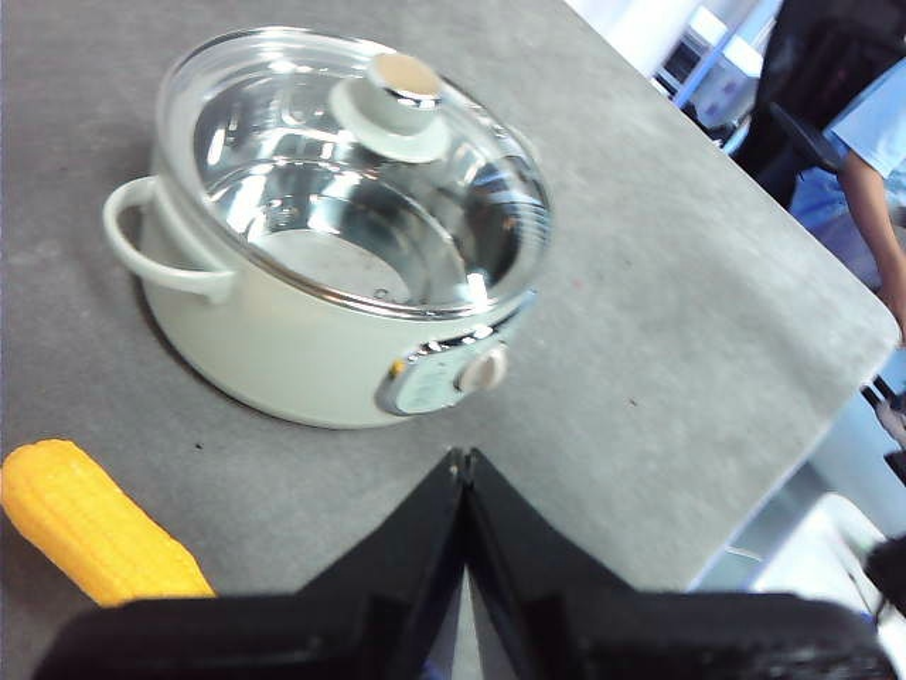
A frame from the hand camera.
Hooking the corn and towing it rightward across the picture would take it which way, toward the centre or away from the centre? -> toward the centre
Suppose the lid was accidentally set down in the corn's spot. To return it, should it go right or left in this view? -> right
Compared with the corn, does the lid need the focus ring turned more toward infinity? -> yes
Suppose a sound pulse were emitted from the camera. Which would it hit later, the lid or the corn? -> the lid
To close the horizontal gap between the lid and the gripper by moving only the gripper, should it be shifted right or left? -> left
